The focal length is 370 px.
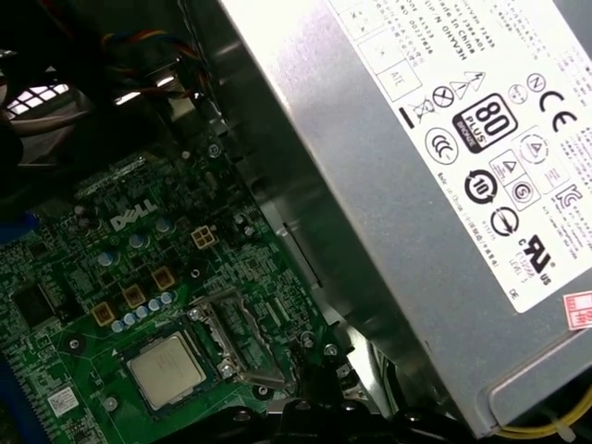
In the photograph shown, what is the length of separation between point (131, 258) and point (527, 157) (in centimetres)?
19.2

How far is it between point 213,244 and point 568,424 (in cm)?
18.2

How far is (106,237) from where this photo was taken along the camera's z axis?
0.670 feet

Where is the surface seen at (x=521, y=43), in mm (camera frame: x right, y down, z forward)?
(47, -38, 74)

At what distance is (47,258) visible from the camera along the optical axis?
201mm

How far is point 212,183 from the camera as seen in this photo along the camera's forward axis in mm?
210

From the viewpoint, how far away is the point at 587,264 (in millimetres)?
72

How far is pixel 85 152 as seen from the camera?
147 mm

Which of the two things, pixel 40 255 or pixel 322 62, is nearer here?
pixel 322 62

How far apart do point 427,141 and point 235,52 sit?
48 mm

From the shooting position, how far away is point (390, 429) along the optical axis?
97 mm

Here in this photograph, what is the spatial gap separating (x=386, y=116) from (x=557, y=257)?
0.044m

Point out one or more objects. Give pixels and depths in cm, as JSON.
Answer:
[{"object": "big grey power supply", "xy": [444, 186], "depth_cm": 7.2}]

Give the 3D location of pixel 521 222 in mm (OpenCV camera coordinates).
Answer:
(45, -1, 72)

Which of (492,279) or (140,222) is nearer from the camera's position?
(492,279)

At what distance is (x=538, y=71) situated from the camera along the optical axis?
74 mm

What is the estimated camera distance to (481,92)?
0.074m
